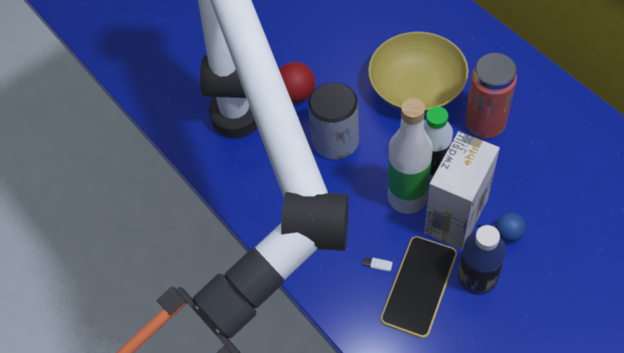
1. does the can at x=334, y=120 exceed 0.9 m in distance from the camera
yes
2. If I'm looking through this camera, how far away is the surface at x=235, y=245?
2.30 m
3. Looking at this photo, what's the depth of the ball at x=298, y=81?
1.33 m
4. how much farther is the surface at x=67, y=23 compared to the bottle at x=410, y=160
0.37 m
5. Tell me the distance between the camera and the box at x=460, y=189.
1.11 m
6. Find the depth of the surface at x=388, y=199.
1.27 m
7. What's the distance between the can at x=334, y=120 and the bottle at x=410, y=160?
0.15 m
8. which is nearer, the surface at x=416, y=180 or the surface at x=153, y=30
the surface at x=416, y=180
